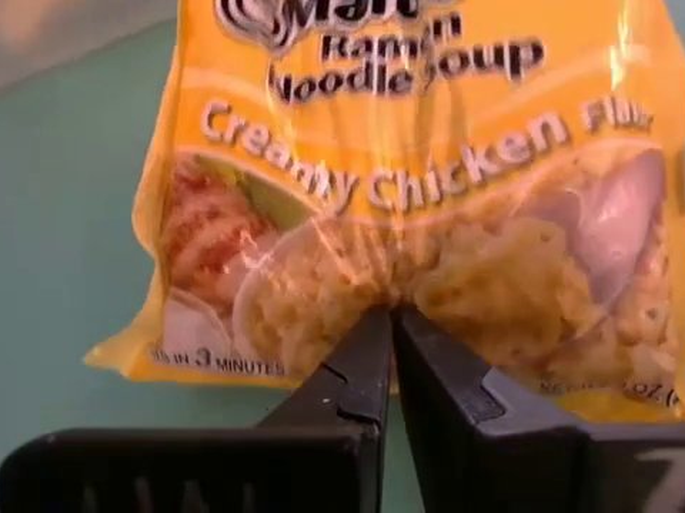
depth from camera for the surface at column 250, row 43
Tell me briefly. About 110 millimetres from the camera.
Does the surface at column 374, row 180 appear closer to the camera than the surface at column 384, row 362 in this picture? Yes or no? No.
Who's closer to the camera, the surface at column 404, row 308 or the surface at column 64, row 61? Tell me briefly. The surface at column 404, row 308, I think.
